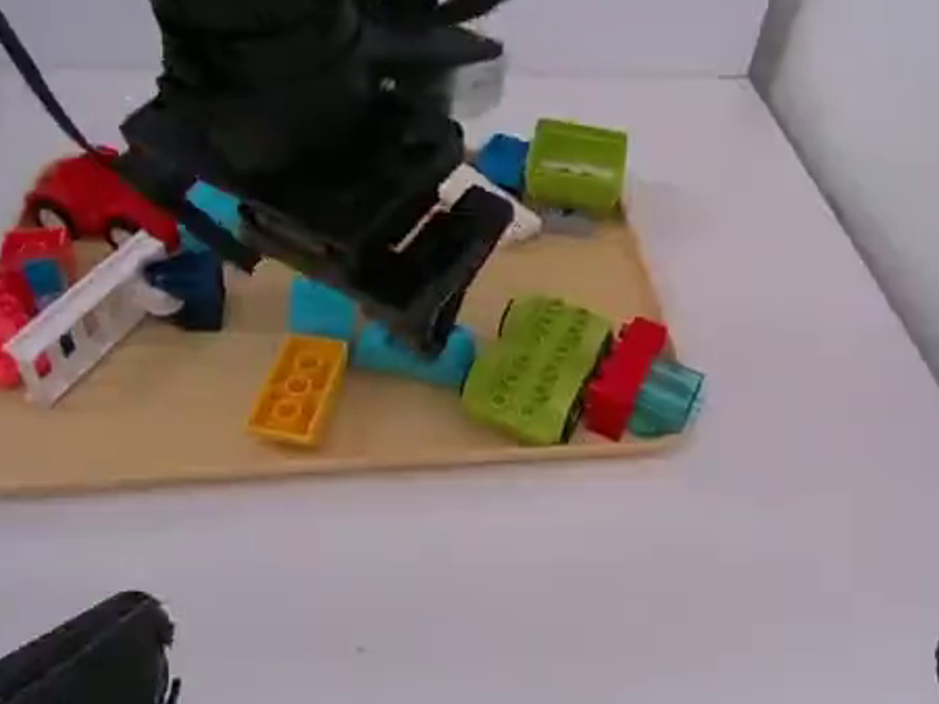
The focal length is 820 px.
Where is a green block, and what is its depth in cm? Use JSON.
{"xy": [577, 163], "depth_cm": 54.1}
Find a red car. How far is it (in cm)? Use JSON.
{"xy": [82, 198], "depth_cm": 47.9}
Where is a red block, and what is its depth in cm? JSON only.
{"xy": [608, 398], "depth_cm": 42.0}
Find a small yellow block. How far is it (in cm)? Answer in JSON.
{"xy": [298, 392], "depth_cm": 41.6}
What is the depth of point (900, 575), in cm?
40.6
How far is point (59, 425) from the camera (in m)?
0.401
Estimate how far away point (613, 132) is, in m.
0.559
